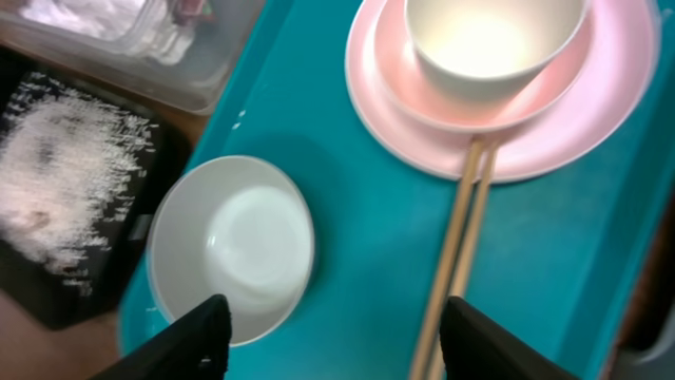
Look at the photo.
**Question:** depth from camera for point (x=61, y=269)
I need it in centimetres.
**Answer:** Maybe 31.7 cm.

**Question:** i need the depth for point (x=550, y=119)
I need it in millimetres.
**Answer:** 220 mm from the camera.

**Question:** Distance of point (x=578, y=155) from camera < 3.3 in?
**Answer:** no

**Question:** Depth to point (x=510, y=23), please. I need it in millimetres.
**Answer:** Around 150 mm.

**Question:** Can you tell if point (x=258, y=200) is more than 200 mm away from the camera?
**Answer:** yes

